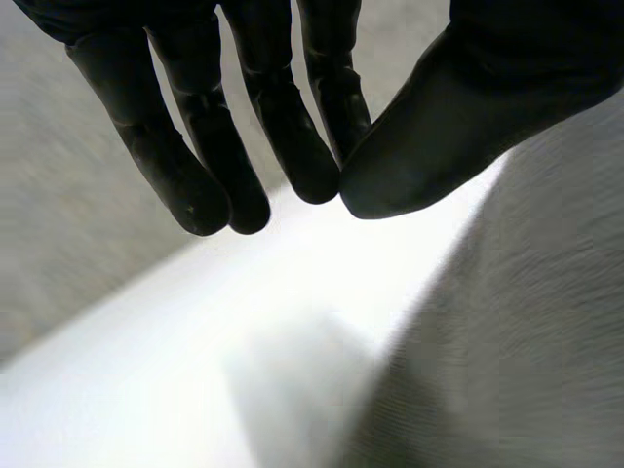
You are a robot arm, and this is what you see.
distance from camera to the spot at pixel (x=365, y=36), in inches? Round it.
It's about 28 in away.

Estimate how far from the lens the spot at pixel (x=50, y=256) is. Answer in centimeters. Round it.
Maybe 58 cm.

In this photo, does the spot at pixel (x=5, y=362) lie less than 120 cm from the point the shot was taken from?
Yes.

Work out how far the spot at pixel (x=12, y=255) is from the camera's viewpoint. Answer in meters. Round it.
Estimated at 0.56 m.

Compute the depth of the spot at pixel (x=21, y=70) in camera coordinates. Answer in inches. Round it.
20 in or so.

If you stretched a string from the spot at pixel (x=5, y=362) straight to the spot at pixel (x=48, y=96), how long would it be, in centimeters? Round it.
Around 41 cm, point to point.

